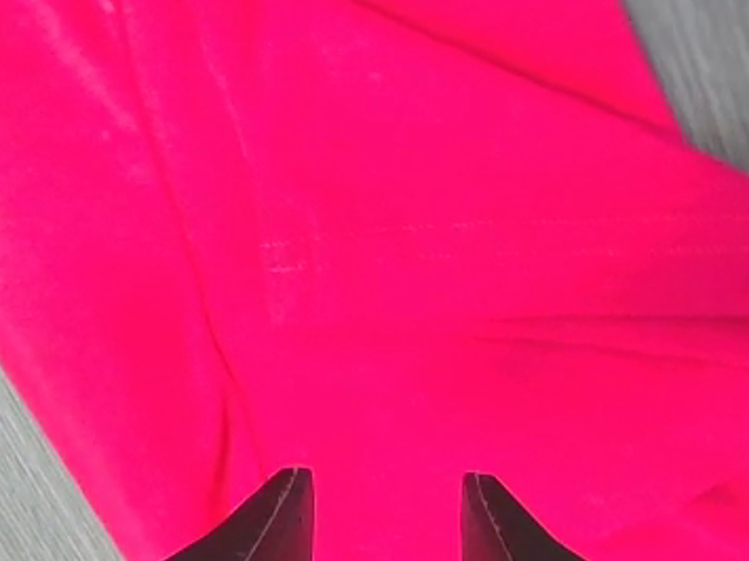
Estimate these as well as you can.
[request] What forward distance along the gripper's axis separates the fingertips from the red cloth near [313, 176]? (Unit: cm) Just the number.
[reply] 9
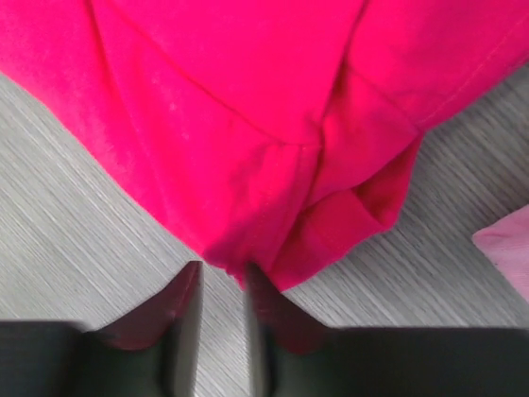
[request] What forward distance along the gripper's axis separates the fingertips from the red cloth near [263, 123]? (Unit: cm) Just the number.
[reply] 3
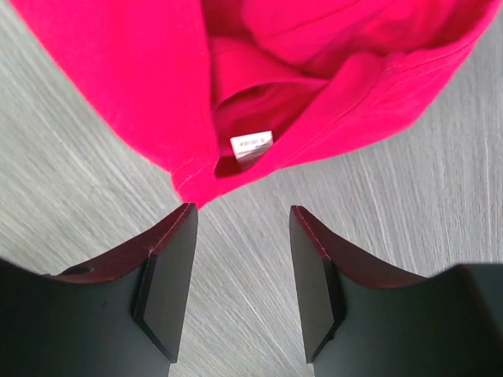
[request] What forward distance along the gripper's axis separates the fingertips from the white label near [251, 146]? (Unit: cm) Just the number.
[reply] 6
